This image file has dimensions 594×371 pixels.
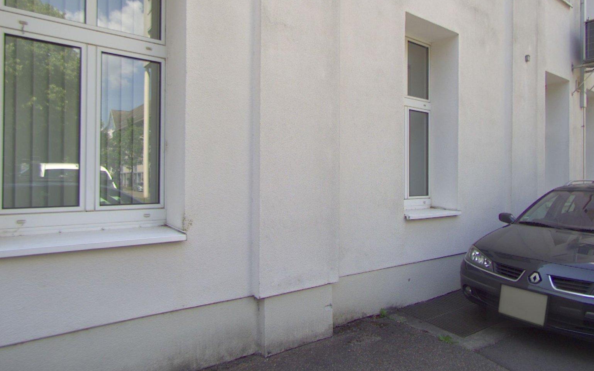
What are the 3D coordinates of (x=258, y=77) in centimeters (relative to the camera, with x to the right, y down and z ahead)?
(-31, -84, 305)

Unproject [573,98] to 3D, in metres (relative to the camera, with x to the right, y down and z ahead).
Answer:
(5.59, -1.69, 7.89)

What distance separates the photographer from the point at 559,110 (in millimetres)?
7574

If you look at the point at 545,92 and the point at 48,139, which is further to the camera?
the point at 545,92

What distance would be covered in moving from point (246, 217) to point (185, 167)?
0.66 m

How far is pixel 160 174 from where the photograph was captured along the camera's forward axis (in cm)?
308

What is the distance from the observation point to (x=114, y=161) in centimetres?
334

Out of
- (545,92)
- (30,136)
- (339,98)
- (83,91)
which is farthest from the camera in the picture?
(545,92)

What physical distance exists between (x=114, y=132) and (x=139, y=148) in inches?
10.0

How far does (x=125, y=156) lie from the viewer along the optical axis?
11.2 ft

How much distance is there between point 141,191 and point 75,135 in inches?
36.1

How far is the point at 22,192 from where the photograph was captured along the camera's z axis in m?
2.88

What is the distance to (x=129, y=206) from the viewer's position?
11.3ft

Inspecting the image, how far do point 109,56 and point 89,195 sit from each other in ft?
3.55

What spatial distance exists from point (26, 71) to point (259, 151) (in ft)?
6.33

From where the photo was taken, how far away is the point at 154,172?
3.06 m

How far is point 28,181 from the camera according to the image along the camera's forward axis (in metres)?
2.89

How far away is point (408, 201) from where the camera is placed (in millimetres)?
5166

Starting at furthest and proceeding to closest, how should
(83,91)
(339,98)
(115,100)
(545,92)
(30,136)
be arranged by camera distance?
(545,92), (339,98), (115,100), (30,136), (83,91)

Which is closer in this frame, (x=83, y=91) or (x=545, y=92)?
(x=83, y=91)

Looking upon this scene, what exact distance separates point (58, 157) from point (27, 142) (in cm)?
28

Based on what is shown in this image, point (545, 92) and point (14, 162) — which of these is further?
point (545, 92)

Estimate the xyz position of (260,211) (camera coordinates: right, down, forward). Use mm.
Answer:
(-298, 200, 3089)
